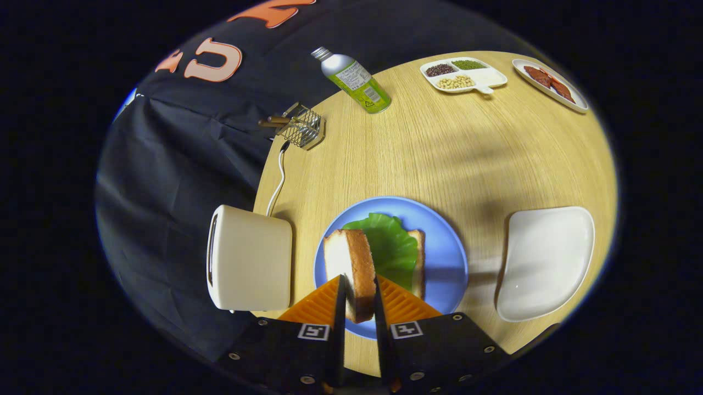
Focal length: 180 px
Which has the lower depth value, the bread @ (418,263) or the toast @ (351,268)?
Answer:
toast
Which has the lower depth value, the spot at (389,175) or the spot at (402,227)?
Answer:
spot at (402,227)
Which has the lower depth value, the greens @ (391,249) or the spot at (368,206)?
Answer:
greens @ (391,249)
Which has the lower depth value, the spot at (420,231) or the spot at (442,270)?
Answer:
spot at (442,270)
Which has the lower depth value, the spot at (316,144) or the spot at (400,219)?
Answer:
spot at (400,219)
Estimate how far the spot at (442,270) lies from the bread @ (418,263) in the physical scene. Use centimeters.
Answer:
2.9
